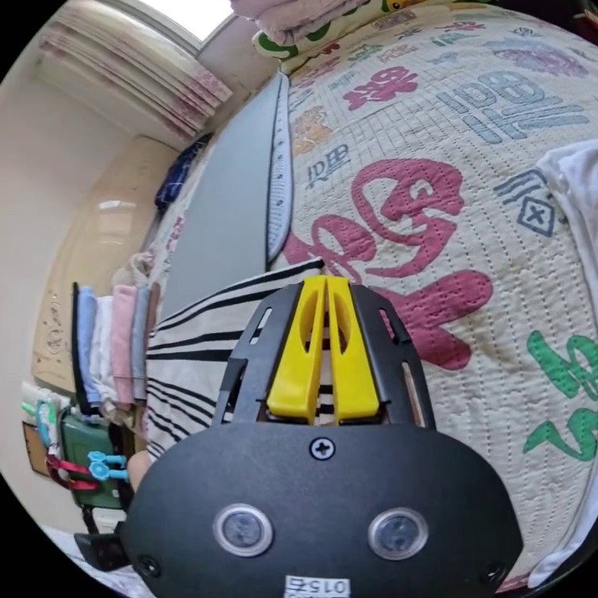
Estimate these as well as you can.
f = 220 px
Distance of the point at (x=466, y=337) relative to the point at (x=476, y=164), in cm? about 24.6 cm
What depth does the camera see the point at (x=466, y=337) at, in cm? about 19.0 cm
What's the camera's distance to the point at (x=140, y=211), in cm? about 204.8 cm
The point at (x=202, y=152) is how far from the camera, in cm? about 203.3 cm
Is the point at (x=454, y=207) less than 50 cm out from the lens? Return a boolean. true
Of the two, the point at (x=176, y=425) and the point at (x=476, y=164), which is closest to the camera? the point at (x=476, y=164)
